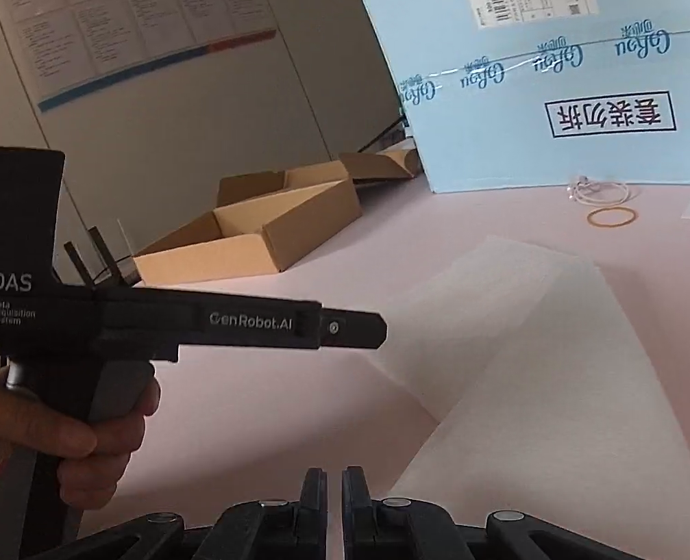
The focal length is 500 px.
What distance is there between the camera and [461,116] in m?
0.535

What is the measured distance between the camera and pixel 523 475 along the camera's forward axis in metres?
0.176

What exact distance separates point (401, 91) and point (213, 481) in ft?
1.575

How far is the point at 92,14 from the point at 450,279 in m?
1.873

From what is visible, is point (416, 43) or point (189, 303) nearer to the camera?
point (189, 303)

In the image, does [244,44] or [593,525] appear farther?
[244,44]

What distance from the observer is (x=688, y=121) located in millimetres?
365

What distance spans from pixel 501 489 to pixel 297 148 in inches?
88.45

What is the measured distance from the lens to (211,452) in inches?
10.41

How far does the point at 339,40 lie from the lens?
2.499 metres

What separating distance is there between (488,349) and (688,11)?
349 mm

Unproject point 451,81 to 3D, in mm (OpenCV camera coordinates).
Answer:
(115, -218, 520)

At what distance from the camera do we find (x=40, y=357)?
183 millimetres

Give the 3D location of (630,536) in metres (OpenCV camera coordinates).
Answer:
(0.094, 0.079, 0.132)

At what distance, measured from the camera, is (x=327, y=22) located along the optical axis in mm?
2431

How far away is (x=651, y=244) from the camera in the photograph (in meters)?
0.313

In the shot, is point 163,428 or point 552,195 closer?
point 163,428

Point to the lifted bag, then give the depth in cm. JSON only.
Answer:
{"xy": [536, 379], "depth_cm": 22.7}
